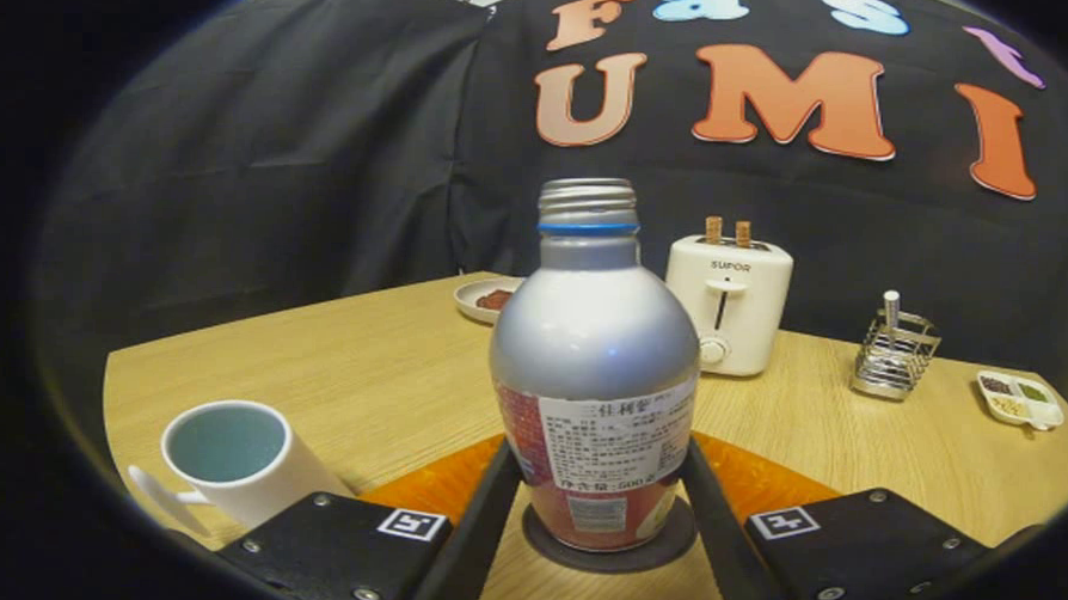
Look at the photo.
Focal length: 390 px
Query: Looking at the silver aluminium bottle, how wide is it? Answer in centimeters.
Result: About 5.9 centimetres.
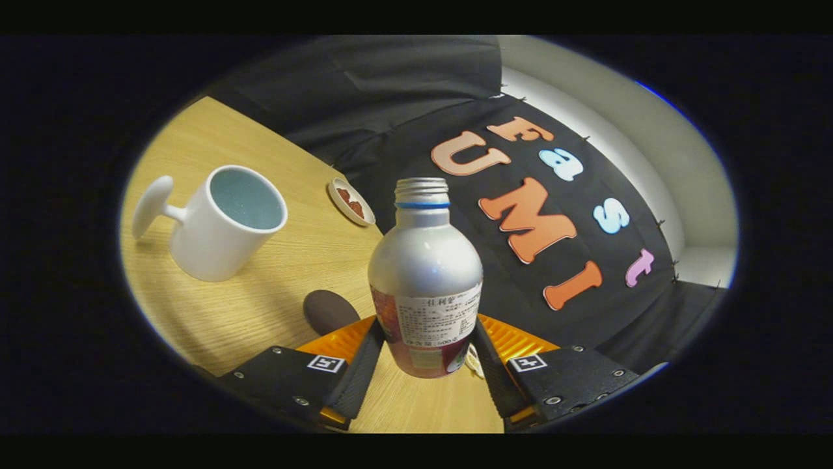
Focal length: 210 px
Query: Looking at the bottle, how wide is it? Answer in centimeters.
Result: About 6.1 centimetres.
